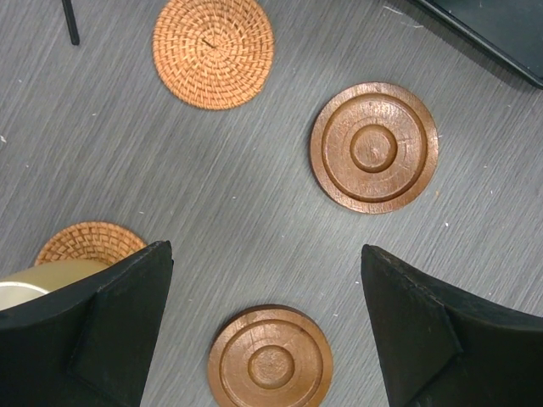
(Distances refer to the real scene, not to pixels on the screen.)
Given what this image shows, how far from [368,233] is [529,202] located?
151 millimetres

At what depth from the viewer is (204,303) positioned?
318 mm

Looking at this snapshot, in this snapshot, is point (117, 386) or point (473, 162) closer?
point (117, 386)

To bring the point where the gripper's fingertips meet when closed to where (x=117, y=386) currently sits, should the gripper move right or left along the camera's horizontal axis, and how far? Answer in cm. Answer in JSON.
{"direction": "left", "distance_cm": 3.9}

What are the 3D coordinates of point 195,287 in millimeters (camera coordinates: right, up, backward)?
(-66, -72, -316)

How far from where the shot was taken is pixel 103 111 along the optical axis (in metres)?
0.299

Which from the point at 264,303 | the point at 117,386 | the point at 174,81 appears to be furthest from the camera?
the point at 264,303

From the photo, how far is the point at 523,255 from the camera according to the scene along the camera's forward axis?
33.3 cm

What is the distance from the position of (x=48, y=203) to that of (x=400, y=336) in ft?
0.984

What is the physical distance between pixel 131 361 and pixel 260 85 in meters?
0.243

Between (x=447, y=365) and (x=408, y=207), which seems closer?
(x=447, y=365)

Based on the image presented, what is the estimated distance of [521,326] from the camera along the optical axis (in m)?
0.063

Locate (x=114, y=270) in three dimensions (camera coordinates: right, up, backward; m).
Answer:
(-0.047, -0.020, -0.110)

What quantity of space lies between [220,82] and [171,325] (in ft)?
0.689

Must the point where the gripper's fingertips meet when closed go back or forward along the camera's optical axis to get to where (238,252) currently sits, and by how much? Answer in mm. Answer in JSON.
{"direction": "forward", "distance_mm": 167}

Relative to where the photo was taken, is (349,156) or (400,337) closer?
(400,337)

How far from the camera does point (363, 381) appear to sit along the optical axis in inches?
13.12

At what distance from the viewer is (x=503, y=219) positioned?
1.079 ft

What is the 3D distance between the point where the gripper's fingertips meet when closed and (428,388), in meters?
0.079

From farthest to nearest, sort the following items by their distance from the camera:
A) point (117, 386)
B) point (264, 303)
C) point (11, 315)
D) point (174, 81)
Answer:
point (264, 303), point (174, 81), point (117, 386), point (11, 315)

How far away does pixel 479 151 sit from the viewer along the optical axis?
1.057 ft

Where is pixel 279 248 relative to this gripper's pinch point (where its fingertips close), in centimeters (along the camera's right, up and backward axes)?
(1.0, -2.0, -16.9)

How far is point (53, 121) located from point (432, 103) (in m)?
0.318

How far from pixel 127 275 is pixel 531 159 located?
14.06 inches

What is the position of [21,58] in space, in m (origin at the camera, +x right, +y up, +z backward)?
(-0.200, 0.116, -0.291)

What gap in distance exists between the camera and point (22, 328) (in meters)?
0.062

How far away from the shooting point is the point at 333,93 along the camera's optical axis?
31.0 centimetres
